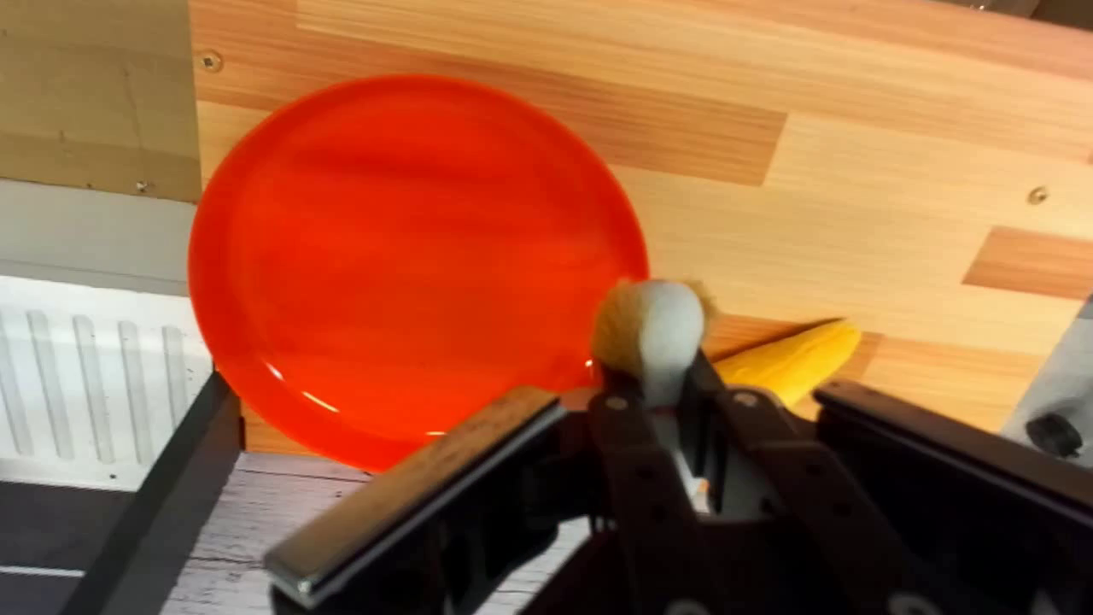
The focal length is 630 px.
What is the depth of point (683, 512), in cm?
8.6
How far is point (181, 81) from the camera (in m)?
0.316
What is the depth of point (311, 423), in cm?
29.1
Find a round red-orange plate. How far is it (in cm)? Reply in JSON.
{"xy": [415, 240], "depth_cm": 25.7}
